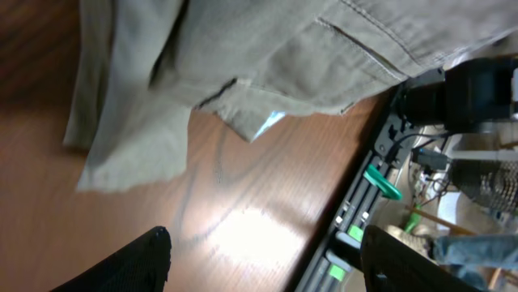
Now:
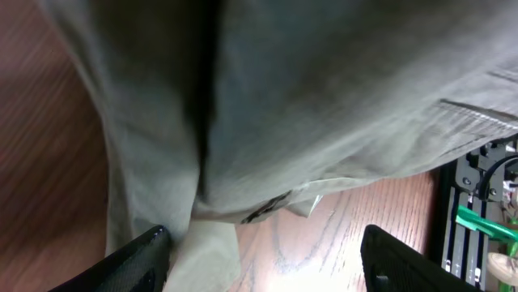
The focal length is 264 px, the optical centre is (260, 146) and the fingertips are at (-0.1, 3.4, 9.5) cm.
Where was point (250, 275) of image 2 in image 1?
[191, 176]
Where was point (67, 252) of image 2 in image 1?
[19, 121]
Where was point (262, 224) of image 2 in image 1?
[210, 138]
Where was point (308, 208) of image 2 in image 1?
[252, 135]
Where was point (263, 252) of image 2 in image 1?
[205, 162]
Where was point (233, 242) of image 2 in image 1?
[184, 136]
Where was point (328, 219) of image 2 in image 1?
[267, 149]
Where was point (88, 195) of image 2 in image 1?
[51, 71]
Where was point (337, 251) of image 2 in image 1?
[266, 177]
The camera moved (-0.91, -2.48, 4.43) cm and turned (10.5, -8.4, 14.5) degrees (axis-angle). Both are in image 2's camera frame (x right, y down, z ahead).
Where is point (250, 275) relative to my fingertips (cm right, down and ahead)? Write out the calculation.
Same point in image 1: (191, 176)
Lens distortion: small
Without the rotation = (191, 176) rotated by (-10.5, 8.4, -14.5) degrees = (245, 237)
Parallax in y = 237 - 275 = -38 px
Pixels from centre = 237 - 146 = 91 px
Depth = (focal length * move down - pixels from centre * move ahead) / parallax = (264 * (-2.48) - 91 * 4.43) / (-38) = (-654.72 - 403.13) / (-38) = -1057.85 / (-38) = 27.8 cm
Right of the camera = (x - centre x) * depth / focal length = (250 - 260) * 27.8 / 264 = -1.1 cm
Down from the camera = (y - centre y) * depth / focal length = (275 - 146) * 27.8 / 264 = 13.6 cm
Offset = (right, down, depth) - fingertips = (-1.1, 13.6, 27.8) - (-0.1, 3.4, 9.5) = (-1.0, 10.2, 18.3) cm
If I closed now, would that point be between the fingertips? no
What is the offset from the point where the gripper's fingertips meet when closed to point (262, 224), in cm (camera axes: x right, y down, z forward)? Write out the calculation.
Same point in image 1: (210, 138)
Lens distortion: small
Without the rotation = (210, 138) rotated by (-10.5, 8.4, -14.5) degrees = (254, 194)
Parallax in y = 194 - 224 = -30 px
Pixels from centre = 194 - 146 = 48 px
Depth = (focal length * move down - pixels from centre * move ahead) / parallax = (264 * (-2.48) - 48 * 4.43) / (-30) = (-654.72 - 212.64) / (-30) = -867.36 / (-30) = 28.9 cm
Right of the camera = (x - centre x) * depth / focal length = (262 - 260) * 28.9 / 264 = 0.2 cm
Down from the camera = (y - centre y) * depth / focal length = (224 - 146) * 28.9 / 264 = 8.5 cm
Offset = (right, down, depth) - fingertips = (0.2, 8.5, 28.9) - (-0.1, 3.4, 9.5) = (0.3, 5.1, 19.4) cm
If I closed now, would that point be between the fingertips? no
